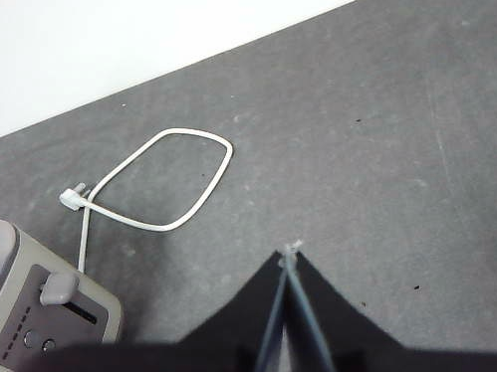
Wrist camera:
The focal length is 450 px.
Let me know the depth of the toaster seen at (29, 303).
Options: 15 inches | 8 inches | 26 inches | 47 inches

15 inches

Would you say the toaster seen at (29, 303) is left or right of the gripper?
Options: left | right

left

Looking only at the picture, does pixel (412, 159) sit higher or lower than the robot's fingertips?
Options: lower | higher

higher

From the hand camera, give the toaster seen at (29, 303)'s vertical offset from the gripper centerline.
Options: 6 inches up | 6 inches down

6 inches down

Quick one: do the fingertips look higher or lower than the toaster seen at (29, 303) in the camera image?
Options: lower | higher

higher

